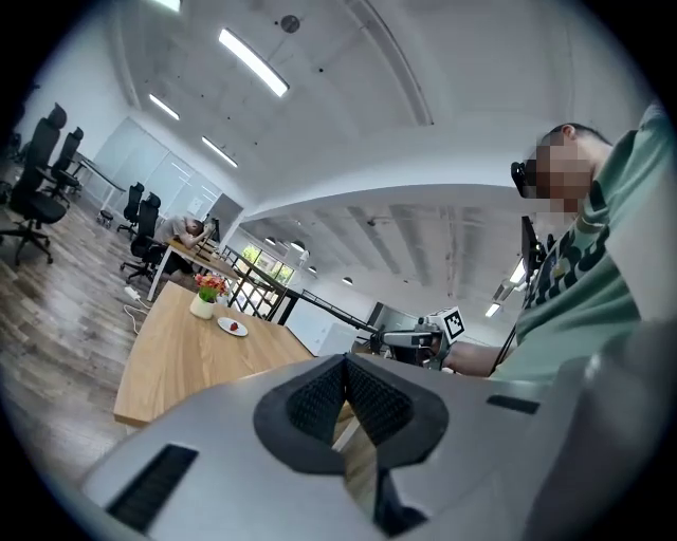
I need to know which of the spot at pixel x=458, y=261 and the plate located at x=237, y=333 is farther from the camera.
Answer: spot at pixel x=458, y=261
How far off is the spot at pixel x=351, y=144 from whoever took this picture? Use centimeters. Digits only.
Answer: 241.1
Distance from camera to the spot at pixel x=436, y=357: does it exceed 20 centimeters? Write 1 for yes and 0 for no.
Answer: 1
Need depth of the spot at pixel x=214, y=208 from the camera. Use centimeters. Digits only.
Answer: 412.5
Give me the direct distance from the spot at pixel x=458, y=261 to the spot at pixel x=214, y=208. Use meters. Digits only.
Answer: 7.349
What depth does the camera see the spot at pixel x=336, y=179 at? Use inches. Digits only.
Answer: 79.3
